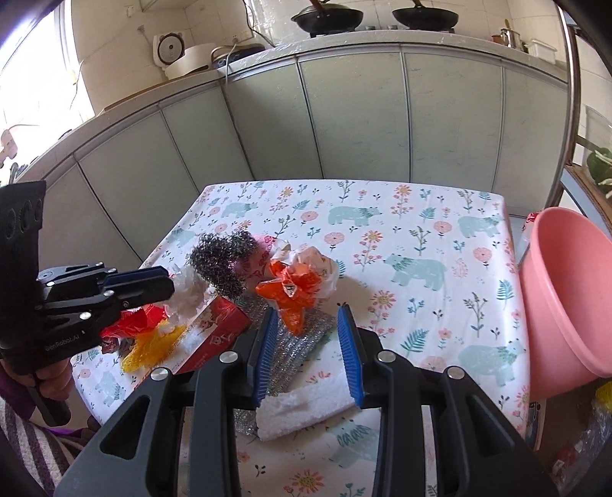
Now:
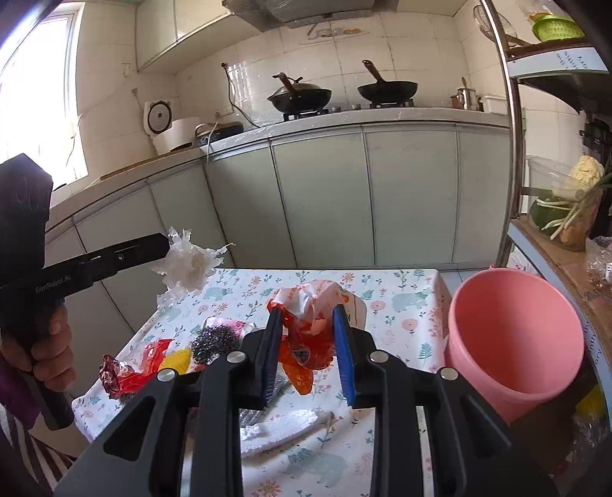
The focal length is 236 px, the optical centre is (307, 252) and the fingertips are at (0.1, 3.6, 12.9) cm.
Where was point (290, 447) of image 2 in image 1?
[340, 423]
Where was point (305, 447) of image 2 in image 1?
[360, 423]
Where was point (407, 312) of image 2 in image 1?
[478, 239]
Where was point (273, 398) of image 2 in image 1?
[315, 349]
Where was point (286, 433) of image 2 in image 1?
[335, 405]
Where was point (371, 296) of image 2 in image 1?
[433, 214]
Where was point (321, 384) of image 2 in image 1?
[381, 326]
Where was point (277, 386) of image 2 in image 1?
[321, 329]
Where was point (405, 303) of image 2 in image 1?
[473, 228]
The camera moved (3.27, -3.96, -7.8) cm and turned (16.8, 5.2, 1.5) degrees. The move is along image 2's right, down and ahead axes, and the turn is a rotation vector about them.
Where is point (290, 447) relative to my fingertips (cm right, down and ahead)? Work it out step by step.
Same point in image 1: (340, 423)
Lens distortion: too large to triangulate
Depth by eye ≈ 17.6 cm
Right of the camera ≈ -1.7 cm
Down from the camera ≈ 19.5 cm
From the fingertips = (right, down, depth) - fingertips = (-1.7, 19.5, 17.6) - (0.1, 3.6, 12.9) = (-1.8, 15.9, 4.7) cm
Between the fingers? no
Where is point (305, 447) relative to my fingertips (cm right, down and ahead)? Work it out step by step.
Same point in image 1: (360, 423)
Lens distortion: too large to triangulate
Depth by eye ≈ 17.5 cm
Right of the camera ≈ -0.2 cm
Down from the camera ≈ 19.3 cm
From the fingertips = (right, down, depth) - fingertips = (-0.2, 19.3, 17.5) - (0.1, 3.6, 12.9) = (-0.3, 15.7, 4.6) cm
Between the fingers? no
